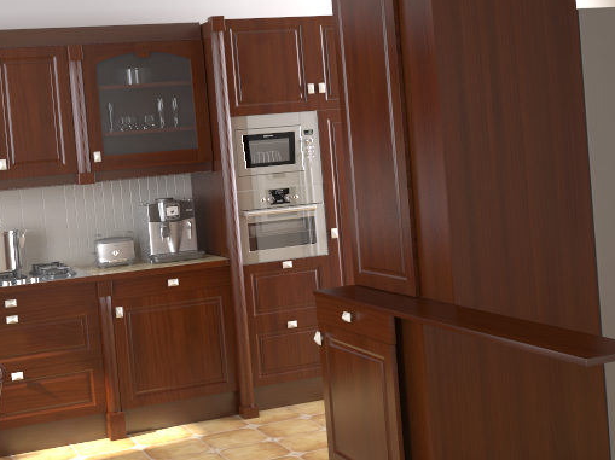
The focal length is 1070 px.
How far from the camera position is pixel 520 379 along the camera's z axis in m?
3.64

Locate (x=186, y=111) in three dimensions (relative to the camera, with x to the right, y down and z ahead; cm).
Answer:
(-62, -61, 545)

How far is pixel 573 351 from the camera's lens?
2.68 meters

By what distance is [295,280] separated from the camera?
18.3ft

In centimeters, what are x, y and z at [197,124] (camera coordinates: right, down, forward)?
(-57, -54, 547)

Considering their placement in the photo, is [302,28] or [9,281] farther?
[302,28]

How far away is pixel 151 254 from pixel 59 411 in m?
0.92

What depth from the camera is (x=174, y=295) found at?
210 inches

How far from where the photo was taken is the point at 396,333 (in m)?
3.67

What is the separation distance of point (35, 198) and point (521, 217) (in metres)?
2.95

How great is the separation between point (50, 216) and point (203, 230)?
82 centimetres

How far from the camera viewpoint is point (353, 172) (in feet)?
13.5

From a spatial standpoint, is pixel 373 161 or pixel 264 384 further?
pixel 264 384

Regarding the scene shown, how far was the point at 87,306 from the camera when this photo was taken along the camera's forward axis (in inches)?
204

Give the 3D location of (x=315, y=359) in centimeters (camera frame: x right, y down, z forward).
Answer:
(4, 68, 566)

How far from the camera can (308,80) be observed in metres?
5.57

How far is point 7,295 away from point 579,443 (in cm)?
271

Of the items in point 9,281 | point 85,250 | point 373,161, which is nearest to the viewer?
point 373,161

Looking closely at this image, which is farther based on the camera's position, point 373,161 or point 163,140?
point 163,140

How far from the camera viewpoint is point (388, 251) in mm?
3892

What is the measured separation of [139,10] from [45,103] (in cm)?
93

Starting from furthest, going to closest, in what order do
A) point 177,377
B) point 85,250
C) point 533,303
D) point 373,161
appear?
point 85,250, point 177,377, point 373,161, point 533,303

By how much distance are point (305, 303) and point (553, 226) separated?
2170 millimetres
